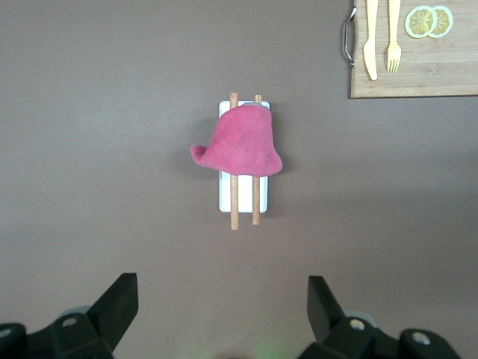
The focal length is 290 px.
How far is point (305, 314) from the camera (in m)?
0.696
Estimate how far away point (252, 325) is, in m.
0.704
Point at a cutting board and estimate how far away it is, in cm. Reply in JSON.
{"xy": [437, 66], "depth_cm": 59.2}
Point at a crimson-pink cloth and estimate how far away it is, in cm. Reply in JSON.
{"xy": [241, 149], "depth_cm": 50.2}
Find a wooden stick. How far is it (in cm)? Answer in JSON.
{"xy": [233, 97], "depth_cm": 50.0}
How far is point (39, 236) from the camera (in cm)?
67.5
